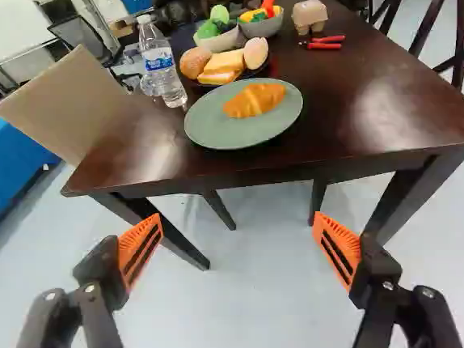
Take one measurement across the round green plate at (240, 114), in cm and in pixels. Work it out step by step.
Actual size ~ 24.7 cm
Opposite edges: (185, 127), (303, 100)
Size in pixels = sqrt((303 - 185)**2 + (127 - 100)**2) = 121 px
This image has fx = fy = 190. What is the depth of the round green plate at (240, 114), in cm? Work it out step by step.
Depth = focal length * actual size / size in pixels = 190 * 24.7 / 121 = 38.8 cm
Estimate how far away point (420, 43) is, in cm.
65.4
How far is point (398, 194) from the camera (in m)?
0.428
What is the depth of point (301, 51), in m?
0.561
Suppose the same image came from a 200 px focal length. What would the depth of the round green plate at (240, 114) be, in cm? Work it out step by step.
Depth = focal length * actual size / size in pixels = 200 * 24.7 / 121 = 40.8 cm
